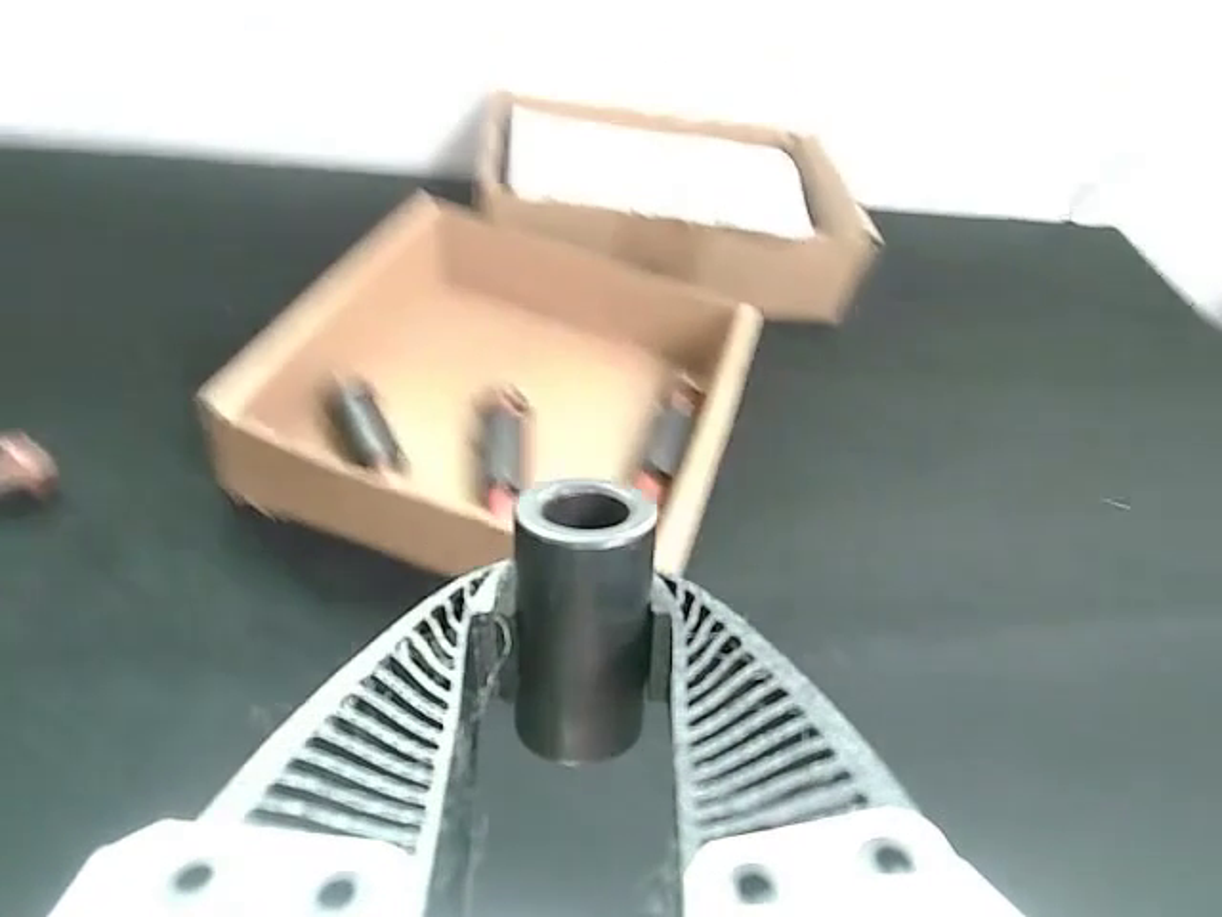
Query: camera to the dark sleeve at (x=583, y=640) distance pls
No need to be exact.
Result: I'd say 5 inches.
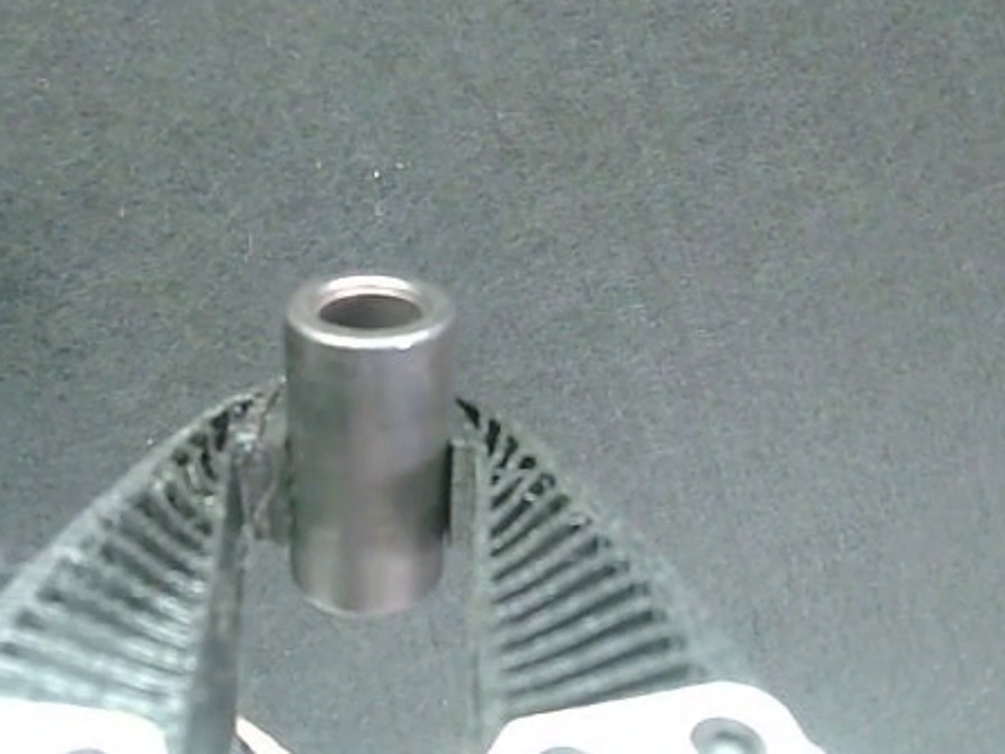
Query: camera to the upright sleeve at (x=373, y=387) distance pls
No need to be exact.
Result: I'd say 4 inches.
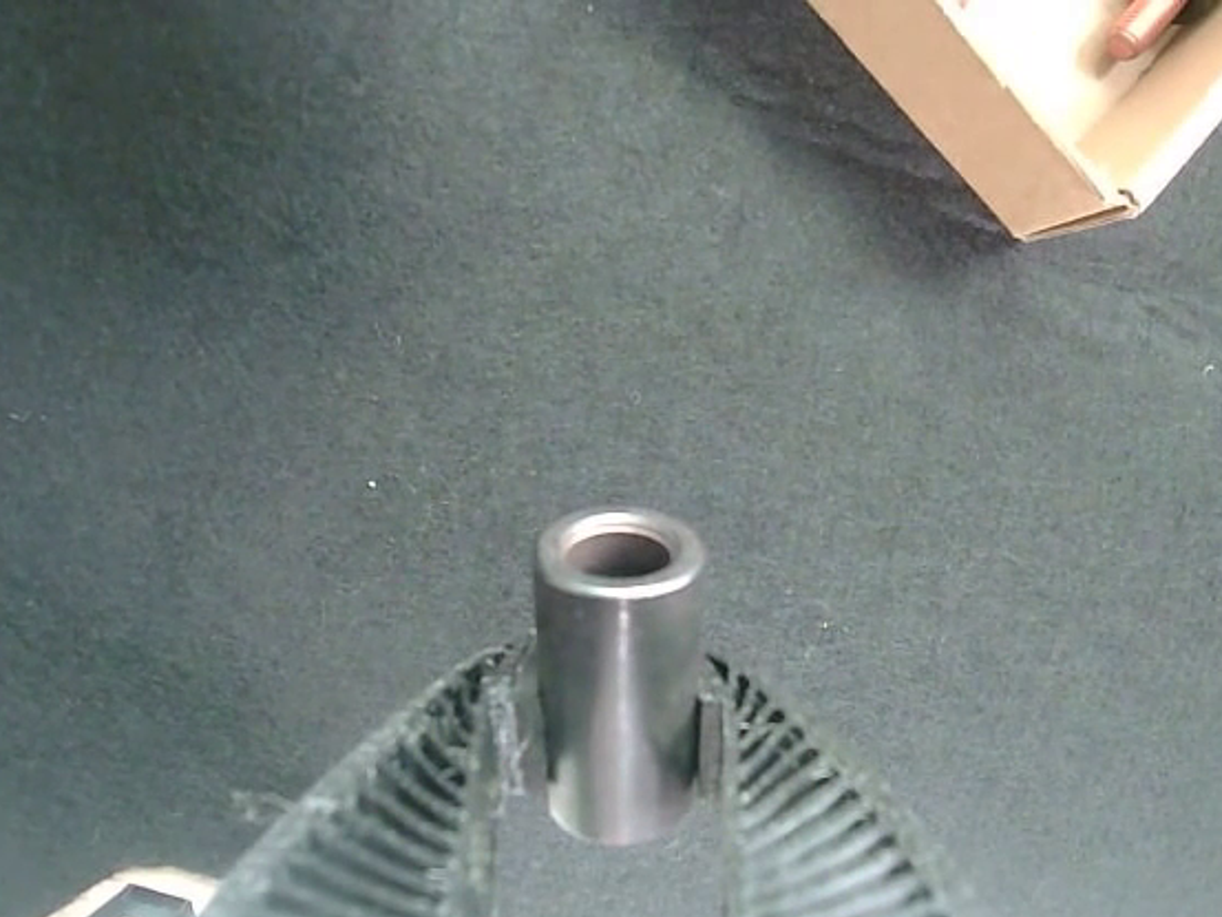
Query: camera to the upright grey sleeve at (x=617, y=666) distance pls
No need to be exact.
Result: I'd say 4 inches.
